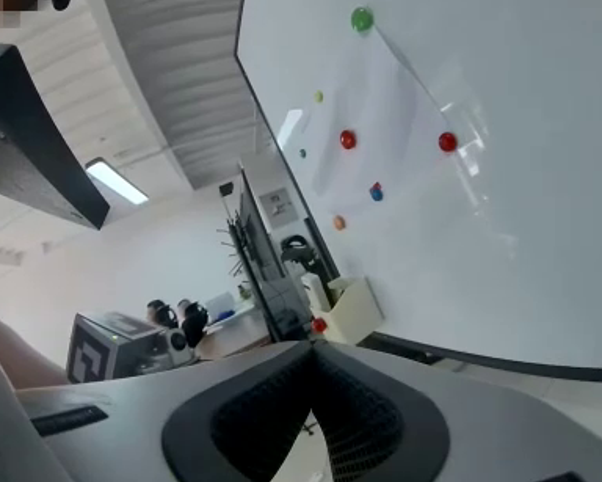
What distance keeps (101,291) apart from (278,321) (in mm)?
3268

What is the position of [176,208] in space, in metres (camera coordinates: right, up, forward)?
(-2.080, 0.524, 3.693)

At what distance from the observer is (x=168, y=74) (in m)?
1.743

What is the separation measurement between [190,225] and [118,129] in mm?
1854

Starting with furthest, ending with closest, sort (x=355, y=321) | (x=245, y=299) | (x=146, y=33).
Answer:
(x=245, y=299)
(x=146, y=33)
(x=355, y=321)

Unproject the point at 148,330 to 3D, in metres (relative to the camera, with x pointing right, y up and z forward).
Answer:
(-0.135, -0.080, 0.186)

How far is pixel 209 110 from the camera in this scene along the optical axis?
2.486m

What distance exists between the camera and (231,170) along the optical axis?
13.137 ft

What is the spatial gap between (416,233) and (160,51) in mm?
2357

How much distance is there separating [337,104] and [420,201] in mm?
215

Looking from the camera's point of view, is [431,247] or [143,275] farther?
[143,275]

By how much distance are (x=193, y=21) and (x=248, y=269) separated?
81.58 inches

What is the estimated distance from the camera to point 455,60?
170mm

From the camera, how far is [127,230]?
11.416ft

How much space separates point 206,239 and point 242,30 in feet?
11.183

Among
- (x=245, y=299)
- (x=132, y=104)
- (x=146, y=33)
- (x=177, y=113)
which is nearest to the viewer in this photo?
(x=146, y=33)

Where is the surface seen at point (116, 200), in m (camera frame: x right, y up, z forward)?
(-2.917, 0.594, 3.210)

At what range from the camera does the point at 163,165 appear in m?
2.977

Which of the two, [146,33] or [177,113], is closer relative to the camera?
[146,33]

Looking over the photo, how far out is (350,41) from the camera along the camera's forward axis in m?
0.271

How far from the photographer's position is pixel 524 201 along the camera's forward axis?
0.173 meters

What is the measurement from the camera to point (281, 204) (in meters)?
3.646
